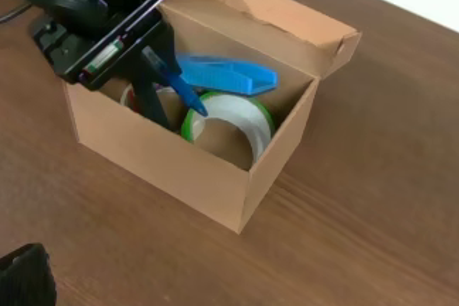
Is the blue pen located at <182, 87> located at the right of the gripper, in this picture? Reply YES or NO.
NO

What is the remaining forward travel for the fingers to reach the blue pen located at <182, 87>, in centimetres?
29.3 cm

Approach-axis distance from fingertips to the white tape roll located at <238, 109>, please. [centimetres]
34.1 cm

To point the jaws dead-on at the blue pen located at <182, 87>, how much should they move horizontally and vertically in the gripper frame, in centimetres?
left: 8.3 cm / down: 8.4 cm

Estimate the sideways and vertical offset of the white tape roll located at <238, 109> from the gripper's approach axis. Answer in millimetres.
left: 40 mm / down: 129 mm

